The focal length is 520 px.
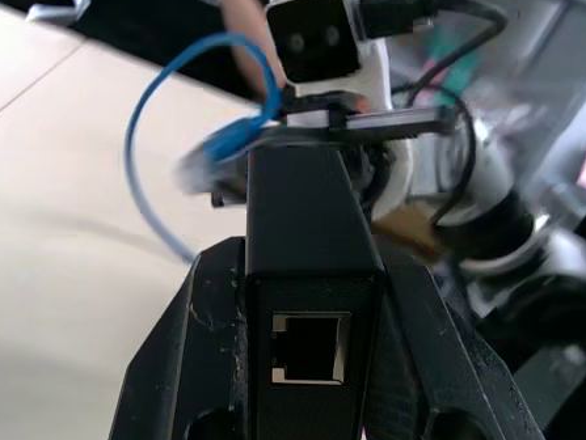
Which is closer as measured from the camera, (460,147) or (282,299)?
(282,299)

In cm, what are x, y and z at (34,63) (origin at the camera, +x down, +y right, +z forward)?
(-17.6, -28.9, 54.8)

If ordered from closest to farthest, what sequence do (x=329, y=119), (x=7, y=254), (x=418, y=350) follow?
(x=418, y=350) → (x=329, y=119) → (x=7, y=254)

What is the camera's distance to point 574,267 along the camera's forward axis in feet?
1.156

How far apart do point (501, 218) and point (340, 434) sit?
11.40 inches

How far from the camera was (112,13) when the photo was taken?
990mm

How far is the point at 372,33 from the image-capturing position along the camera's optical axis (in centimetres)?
22.6

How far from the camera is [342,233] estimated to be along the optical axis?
8.1cm

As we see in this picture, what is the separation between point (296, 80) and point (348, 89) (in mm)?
24

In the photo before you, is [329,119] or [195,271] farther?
[329,119]

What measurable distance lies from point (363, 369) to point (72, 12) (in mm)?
1140

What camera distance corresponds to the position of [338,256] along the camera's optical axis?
0.075 metres

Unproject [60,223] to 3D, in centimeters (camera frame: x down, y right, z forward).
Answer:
(0.2, -16.5, 35.2)

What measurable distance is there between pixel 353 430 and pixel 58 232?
0.313 m

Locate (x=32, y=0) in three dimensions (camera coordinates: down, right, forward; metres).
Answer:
(-0.412, -0.487, 0.912)

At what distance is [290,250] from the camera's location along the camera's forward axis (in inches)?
2.98

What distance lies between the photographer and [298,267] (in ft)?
0.235

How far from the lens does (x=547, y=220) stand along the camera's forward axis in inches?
14.30

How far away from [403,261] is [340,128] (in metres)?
0.148

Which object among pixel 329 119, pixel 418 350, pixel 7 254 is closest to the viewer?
pixel 418 350

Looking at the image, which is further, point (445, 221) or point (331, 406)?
point (445, 221)

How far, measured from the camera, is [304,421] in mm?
80
